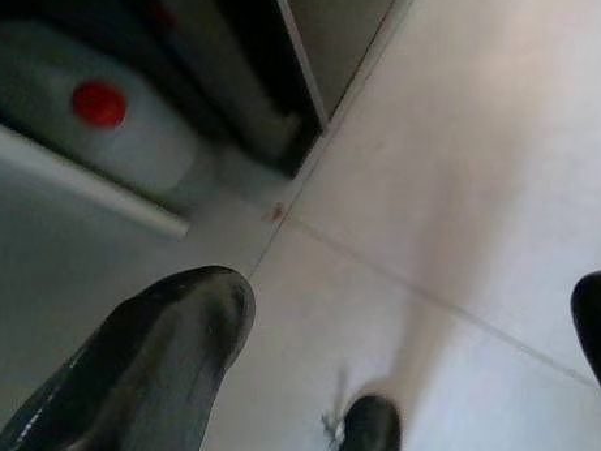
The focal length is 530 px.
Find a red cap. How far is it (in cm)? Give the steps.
Pixel: (93, 106)
Edges: (86, 122), (113, 85)
Span in the image = sqrt((113 - 86)^2 + (122 - 85)^2) = 46 px
Actual span: about 4.4 cm
Distance = focal length * actual span / span in the image = 530 * 4.4 / 46 = 50.7 cm
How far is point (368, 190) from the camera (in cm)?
68.0
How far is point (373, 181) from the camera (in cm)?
68.2
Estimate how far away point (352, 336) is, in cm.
64.9
